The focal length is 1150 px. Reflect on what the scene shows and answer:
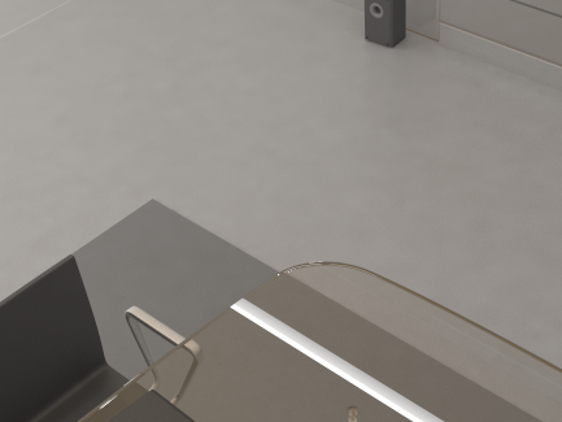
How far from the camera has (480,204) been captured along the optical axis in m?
4.33

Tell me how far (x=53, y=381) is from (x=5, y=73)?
2.51 m

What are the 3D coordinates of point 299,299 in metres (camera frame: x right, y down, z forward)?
(0.05, 0.22, 2.96)

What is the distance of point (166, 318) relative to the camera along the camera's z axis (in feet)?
13.0

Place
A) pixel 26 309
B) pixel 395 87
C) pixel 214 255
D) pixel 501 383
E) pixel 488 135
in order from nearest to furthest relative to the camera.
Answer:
pixel 501 383, pixel 26 309, pixel 214 255, pixel 488 135, pixel 395 87

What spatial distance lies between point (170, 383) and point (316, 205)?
5.64 feet

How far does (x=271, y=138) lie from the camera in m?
4.73

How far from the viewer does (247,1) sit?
18.4 feet

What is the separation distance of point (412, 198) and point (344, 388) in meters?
1.76

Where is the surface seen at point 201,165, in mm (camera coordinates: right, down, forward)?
(-319, -183, 4614)

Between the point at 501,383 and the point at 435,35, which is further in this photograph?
the point at 435,35

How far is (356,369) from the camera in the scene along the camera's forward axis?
276 centimetres

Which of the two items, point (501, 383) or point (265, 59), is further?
point (265, 59)

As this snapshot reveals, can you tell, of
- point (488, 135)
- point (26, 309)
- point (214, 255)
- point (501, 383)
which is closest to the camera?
point (501, 383)

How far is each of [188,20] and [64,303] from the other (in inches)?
108

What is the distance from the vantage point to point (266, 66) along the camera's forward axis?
203 inches

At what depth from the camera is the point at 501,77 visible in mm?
4964

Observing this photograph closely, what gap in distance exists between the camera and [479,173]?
4468 millimetres

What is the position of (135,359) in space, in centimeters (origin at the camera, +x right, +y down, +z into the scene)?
(-48, 49, 382)

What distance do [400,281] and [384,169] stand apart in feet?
2.08

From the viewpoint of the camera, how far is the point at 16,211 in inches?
176

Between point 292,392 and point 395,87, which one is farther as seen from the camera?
point 395,87

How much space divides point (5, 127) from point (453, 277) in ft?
6.79
